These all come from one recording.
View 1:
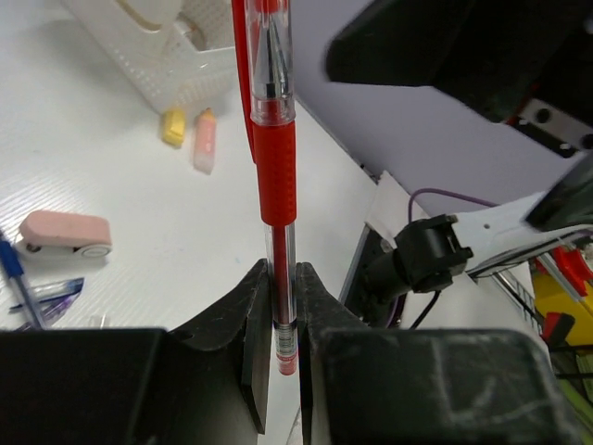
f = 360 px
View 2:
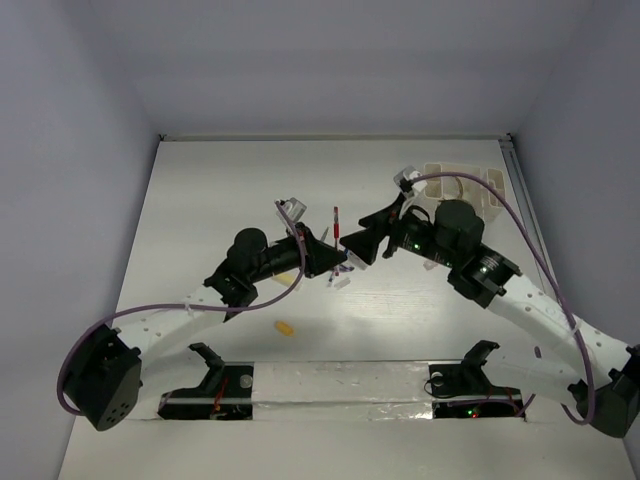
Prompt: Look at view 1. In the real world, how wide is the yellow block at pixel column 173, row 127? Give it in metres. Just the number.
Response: 0.027

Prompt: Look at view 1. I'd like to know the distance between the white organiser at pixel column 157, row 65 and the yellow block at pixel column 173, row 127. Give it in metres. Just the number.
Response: 0.067

